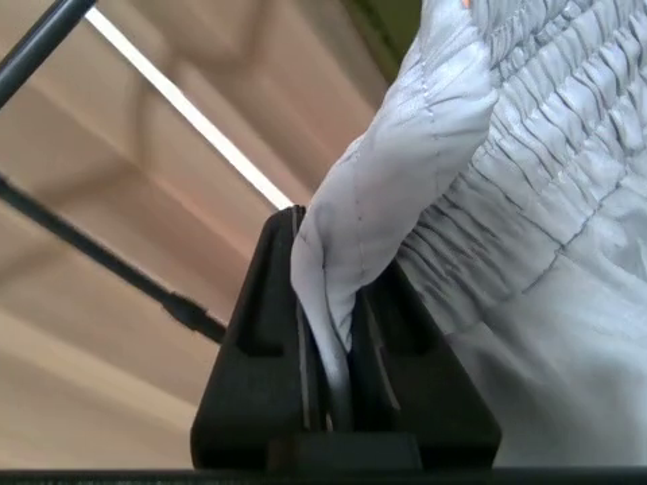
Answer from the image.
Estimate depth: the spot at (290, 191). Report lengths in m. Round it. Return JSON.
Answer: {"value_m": 0.64}
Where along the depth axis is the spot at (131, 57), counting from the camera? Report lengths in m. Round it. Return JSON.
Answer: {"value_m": 0.47}
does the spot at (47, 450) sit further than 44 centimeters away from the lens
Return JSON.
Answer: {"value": true}
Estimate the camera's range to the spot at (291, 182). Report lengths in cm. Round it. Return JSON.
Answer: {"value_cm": 63}
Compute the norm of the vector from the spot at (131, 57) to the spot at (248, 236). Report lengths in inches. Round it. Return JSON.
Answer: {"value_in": 11}
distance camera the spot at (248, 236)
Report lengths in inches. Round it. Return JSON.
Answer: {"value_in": 26}
